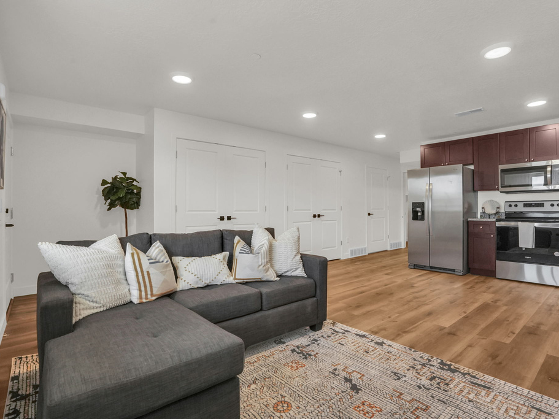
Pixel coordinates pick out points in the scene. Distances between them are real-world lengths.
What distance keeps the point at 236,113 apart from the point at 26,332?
3.22 metres

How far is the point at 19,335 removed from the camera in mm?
2753

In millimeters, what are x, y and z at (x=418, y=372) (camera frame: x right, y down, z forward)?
(904, 1062, 1999)

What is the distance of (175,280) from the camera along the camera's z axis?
7.91 feet

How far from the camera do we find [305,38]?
7.81ft

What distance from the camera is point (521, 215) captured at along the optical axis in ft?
15.5

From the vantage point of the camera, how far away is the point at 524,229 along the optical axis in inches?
172

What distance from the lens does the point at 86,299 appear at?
1914 millimetres

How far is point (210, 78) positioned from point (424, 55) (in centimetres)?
199

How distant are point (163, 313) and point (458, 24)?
2.72m

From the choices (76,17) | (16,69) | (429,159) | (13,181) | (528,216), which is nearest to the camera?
(76,17)

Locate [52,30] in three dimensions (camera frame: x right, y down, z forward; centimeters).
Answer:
(-166, -131, 235)

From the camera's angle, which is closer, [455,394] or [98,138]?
[455,394]

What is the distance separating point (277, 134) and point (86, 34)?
128 inches

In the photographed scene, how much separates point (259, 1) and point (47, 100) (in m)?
3.18

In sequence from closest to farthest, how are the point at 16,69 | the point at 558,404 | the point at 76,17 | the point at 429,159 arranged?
the point at 558,404 < the point at 76,17 < the point at 16,69 < the point at 429,159

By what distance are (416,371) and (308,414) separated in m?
0.84

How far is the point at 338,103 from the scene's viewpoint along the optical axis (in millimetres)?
3840

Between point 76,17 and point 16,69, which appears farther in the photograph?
point 16,69

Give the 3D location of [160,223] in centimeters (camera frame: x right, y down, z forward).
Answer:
(-153, 18, 410)

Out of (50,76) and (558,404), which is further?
(50,76)

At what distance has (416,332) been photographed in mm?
2658

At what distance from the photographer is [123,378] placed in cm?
119
